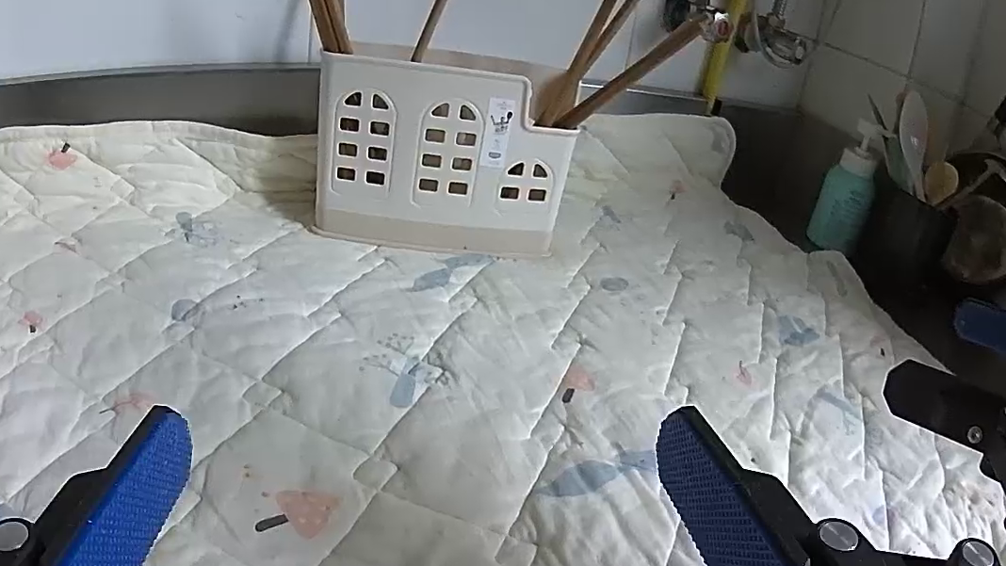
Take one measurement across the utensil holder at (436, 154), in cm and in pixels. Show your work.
True size: about 18.6 cm
Edges: (320, 138), (569, 163)
Apparent size = sqrt((569 - 320)^2 + (163 - 138)^2) = 250 px
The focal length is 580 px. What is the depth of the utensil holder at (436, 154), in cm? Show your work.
Depth = focal length * true size / apparent size = 580 * 18.6 / 250 = 43.2 cm
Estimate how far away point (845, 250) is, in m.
0.55
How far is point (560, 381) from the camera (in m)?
0.33
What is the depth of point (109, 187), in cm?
43.5
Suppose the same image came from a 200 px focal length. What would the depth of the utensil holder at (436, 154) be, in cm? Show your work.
Depth = focal length * true size / apparent size = 200 * 18.6 / 250 = 14.9 cm
